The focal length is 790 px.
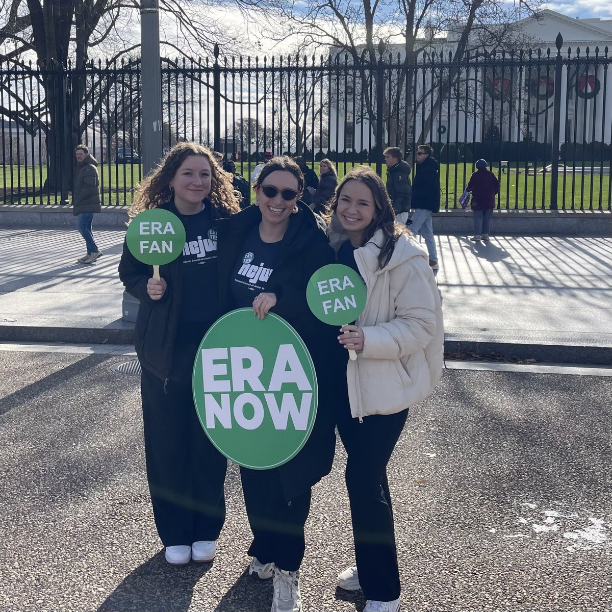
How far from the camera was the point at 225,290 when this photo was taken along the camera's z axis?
122 inches

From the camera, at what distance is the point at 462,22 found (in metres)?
27.0

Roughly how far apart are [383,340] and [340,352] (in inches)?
10.7

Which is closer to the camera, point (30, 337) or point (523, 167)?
point (30, 337)

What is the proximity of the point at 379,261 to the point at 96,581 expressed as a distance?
171cm

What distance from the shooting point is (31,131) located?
56.0 ft

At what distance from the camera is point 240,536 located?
3.62 m

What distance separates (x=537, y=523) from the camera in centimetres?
374

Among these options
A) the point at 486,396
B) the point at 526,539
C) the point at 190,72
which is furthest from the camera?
the point at 190,72

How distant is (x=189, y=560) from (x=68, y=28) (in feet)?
70.0

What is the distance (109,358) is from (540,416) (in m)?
3.74

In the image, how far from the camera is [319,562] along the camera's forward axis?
337 cm

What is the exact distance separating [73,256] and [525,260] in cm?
713

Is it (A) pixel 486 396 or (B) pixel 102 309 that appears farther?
(B) pixel 102 309

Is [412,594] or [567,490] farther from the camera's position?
[567,490]

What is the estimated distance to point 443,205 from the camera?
17.1 meters

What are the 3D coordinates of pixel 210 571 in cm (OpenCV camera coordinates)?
(-40, 111, 329)

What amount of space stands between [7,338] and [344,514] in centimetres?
511

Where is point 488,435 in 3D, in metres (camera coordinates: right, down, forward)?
(1.15, 0.82, 4.98)

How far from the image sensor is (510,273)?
36.1 feet

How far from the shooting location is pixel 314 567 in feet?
10.9

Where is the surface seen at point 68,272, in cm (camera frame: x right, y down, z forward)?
(-335, -47, 1112)

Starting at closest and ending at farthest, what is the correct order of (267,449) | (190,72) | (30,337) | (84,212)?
(267,449), (30,337), (84,212), (190,72)
